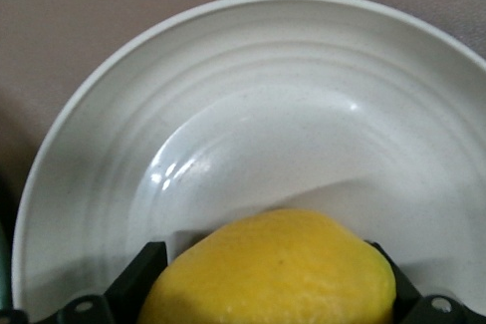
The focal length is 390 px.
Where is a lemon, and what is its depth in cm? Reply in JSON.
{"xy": [281, 276], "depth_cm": 10.5}
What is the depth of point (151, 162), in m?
0.15
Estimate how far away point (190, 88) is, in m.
0.14
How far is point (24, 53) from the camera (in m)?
0.17
